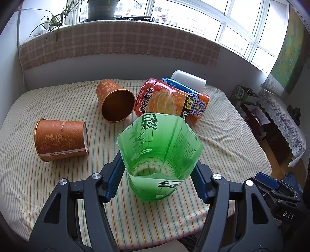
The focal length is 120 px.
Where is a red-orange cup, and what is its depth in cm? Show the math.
Pixel: (160, 98)
Endpoints: (137, 95), (191, 106)
Apparent size = √((191 - 137)² + (106 - 95)²) = 55 px
True size ≈ 9.8 cm
Distance from the camera = focal length × true size / apparent size = 120 × 9.8 / 55 = 21.4 cm
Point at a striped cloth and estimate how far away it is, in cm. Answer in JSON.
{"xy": [223, 139], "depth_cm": 26.2}
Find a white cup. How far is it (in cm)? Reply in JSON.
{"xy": [189, 78], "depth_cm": 30.1}
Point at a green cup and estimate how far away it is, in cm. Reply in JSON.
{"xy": [158, 155], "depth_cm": 13.7}
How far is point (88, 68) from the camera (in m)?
0.382
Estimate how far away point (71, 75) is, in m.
0.373
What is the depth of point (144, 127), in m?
0.111
